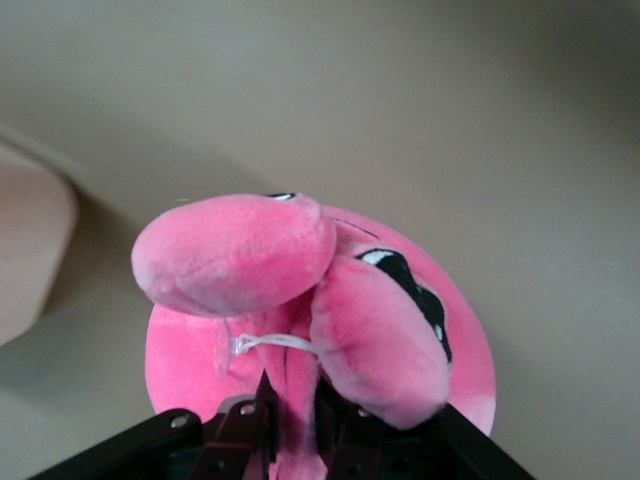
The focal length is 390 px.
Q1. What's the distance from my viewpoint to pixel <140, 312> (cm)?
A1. 40.4 cm.

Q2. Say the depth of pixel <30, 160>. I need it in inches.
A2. 15.0 in.

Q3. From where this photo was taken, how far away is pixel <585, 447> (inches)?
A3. 15.5 in.

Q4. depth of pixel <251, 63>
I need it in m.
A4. 0.356 m.

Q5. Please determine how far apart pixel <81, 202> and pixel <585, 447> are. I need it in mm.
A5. 572 mm.

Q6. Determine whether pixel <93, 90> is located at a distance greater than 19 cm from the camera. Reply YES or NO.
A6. YES.

